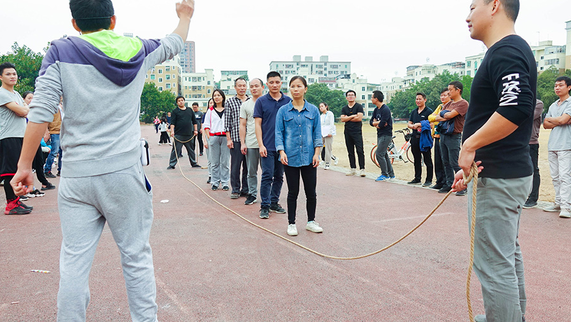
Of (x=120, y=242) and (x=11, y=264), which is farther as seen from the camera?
(x=11, y=264)

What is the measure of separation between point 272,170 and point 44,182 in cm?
550

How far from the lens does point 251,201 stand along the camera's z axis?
7.69 meters

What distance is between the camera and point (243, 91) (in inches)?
338

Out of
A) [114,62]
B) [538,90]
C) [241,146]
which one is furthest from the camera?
[538,90]

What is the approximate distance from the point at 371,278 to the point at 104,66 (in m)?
2.96

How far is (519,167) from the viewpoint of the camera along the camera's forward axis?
249 cm

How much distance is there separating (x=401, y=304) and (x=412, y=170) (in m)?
10.6

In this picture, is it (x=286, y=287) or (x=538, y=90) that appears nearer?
(x=286, y=287)

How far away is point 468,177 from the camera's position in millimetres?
2552

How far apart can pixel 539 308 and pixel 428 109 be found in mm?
7381

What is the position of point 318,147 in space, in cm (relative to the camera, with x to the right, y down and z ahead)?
(45, -18, 564)

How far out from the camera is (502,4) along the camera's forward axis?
2.54 meters

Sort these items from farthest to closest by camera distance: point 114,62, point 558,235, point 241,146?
1. point 241,146
2. point 558,235
3. point 114,62

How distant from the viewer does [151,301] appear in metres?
2.68

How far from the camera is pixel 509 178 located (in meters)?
2.48

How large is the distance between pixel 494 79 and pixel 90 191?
242 centimetres

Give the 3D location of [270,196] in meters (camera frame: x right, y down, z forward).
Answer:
(-0.25, 0.58, 6.89)

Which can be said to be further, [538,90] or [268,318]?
[538,90]

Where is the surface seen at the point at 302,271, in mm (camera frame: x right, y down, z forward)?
(165, 1102, 4181)

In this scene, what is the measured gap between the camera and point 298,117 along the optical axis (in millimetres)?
5664

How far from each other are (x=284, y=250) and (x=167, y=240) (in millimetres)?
1531

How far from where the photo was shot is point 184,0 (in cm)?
292
